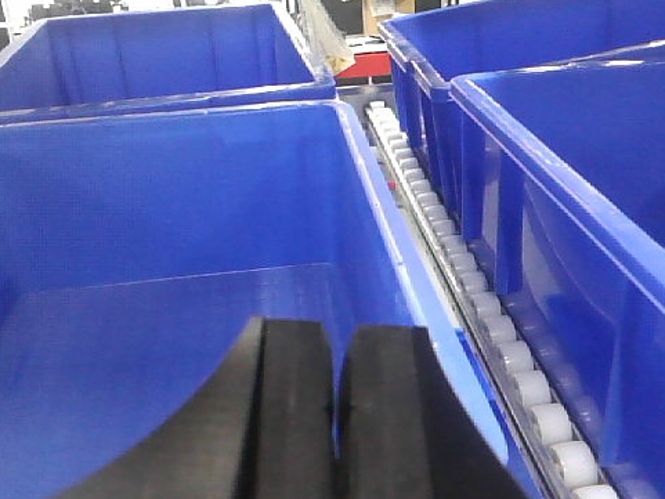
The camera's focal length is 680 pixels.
depth at the spot at pixel (523, 194)	19.4 inches
the spot at pixel (651, 389) camera distance	13.8 inches
Euclidean distance the roller track at pixel (502, 375) to the empty crate at pixel (102, 333)	12.6 inches
